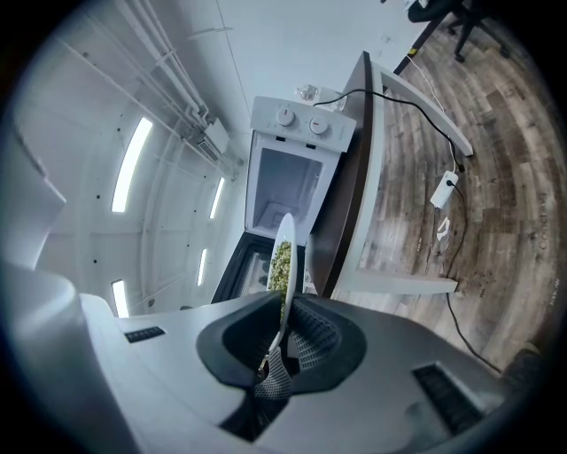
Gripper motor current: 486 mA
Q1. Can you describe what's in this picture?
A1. A gripper holds a white plate with small greenish-yellow pieces on it in front of an open white microwave on a table, in a room with a wood-look floor and bright ceiling lights.

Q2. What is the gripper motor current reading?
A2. 486 mA

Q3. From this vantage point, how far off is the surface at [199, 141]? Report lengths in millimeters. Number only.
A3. 2318

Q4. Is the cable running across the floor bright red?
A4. No, the cable running across the floor is black.

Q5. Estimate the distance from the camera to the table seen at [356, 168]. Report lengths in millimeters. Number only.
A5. 252

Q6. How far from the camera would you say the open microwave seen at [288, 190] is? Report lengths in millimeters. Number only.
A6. 657

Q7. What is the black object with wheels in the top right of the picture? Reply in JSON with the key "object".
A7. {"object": "office chair"}

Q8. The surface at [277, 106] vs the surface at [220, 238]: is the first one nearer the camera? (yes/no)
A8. Yes

